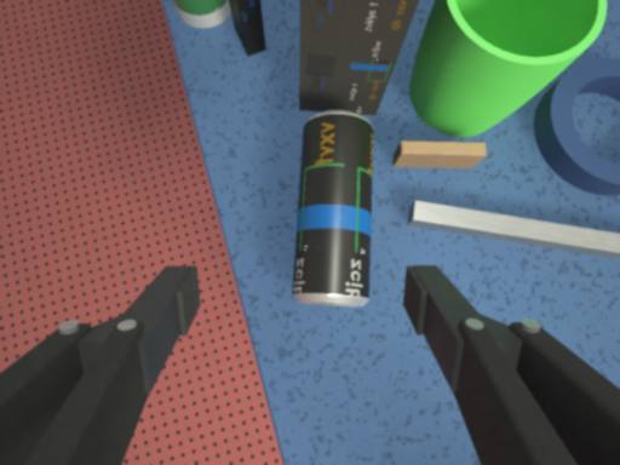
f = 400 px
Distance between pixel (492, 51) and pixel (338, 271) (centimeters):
15.7
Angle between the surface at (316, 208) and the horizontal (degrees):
31
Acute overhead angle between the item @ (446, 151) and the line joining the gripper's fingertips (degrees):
1
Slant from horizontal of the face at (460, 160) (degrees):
89
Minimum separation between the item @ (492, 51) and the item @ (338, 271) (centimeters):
4.9
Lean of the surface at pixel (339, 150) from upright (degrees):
89
